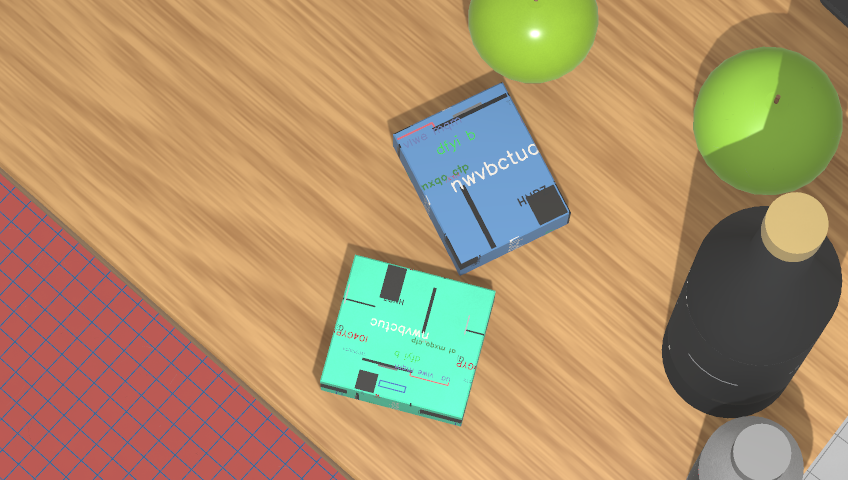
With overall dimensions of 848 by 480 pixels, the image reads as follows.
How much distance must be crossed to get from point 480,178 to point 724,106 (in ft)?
0.473

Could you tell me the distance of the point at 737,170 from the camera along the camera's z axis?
170.1cm

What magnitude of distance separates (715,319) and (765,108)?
7.43 inches

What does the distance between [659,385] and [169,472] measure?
0.970 meters

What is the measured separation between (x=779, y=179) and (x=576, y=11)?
0.148m

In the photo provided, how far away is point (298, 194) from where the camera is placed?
5.748ft

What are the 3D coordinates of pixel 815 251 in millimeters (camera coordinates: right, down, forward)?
(186, 5, 1449)

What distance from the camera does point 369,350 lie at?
170.2 centimetres

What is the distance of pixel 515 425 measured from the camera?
67.77 inches

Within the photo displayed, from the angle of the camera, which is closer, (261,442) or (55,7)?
(55,7)

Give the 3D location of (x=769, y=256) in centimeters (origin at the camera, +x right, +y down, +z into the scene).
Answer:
(16.6, 0.8, 146.2)

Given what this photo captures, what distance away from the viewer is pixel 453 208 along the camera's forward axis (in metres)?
1.723

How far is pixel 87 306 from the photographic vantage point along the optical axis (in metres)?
2.658

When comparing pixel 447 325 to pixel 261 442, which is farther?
pixel 261 442

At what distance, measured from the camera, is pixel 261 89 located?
5.797ft

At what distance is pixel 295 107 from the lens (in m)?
1.765
